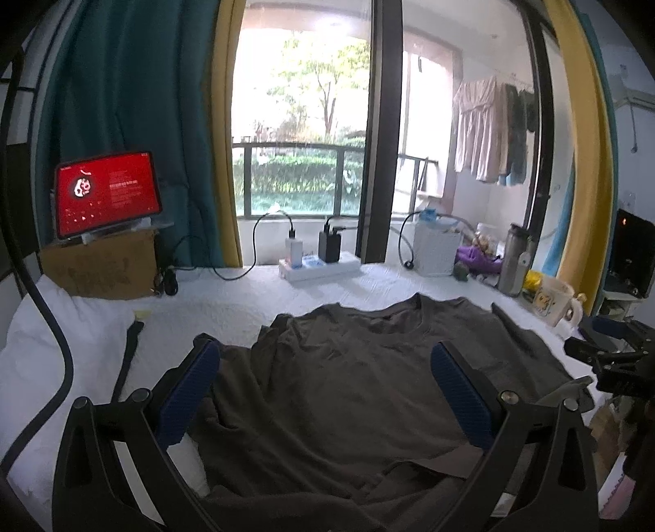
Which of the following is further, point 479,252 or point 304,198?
point 304,198

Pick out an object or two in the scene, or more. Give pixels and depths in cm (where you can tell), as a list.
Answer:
- tablet (107, 192)
- power strip (319, 268): 56.5 cm
- dark grey T-shirt (351, 376): 30.3 cm
- black strap (126, 360): 25.1 cm

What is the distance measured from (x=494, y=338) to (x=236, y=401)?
402mm

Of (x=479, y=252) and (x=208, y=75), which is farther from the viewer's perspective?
(x=479, y=252)

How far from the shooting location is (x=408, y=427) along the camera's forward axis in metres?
0.23

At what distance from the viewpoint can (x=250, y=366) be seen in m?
0.29

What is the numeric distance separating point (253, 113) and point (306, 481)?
202.6cm

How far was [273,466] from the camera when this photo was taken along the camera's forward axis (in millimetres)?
176

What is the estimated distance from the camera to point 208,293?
18.21 inches

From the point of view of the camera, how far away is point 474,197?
7.193ft

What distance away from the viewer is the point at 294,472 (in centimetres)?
17.5

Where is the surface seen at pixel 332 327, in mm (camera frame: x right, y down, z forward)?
(10, 90, 393)

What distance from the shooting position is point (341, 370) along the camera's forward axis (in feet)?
1.02

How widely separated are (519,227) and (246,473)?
26.32 inches

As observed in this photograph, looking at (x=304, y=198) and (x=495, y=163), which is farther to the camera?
(x=304, y=198)

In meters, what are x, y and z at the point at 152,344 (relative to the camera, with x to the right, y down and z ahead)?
(-0.261, 0.112, 0.304)

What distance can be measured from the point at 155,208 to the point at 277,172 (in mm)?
1645

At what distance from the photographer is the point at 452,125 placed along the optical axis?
1.82 m
